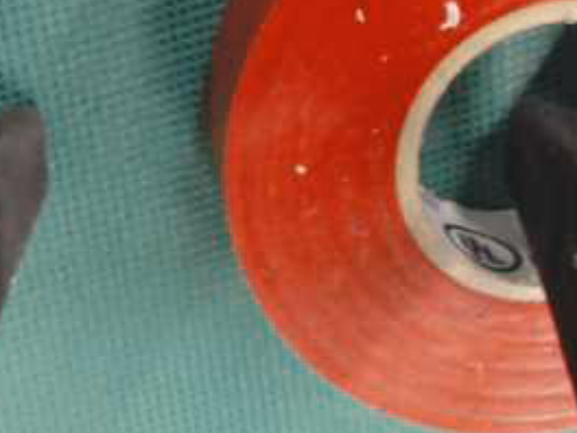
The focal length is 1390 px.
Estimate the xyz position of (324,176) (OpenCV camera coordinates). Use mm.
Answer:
(4, -4, 150)

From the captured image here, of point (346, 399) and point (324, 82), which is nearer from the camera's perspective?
point (324, 82)

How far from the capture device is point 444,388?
166mm

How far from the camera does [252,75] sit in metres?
0.144

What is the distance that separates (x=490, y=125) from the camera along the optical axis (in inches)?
6.71

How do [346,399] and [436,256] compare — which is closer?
[436,256]

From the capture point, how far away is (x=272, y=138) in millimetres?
147

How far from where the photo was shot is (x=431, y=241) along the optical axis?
6.17 inches

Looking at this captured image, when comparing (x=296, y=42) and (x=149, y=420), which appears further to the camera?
(x=149, y=420)

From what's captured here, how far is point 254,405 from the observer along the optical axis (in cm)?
18.3

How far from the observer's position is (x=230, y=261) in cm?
17.2

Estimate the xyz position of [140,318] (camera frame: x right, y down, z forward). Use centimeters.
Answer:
(-1.8, 1.3, 17.3)

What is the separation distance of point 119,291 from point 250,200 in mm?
29

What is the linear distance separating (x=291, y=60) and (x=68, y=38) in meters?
0.028

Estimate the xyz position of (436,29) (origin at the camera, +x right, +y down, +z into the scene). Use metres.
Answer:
(0.015, -0.019, 0.144)

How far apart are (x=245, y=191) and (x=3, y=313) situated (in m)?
0.039

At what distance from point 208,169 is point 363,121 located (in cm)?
2.5

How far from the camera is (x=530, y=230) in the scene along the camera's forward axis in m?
0.157

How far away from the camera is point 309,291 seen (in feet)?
0.513

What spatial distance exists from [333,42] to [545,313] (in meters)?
0.043
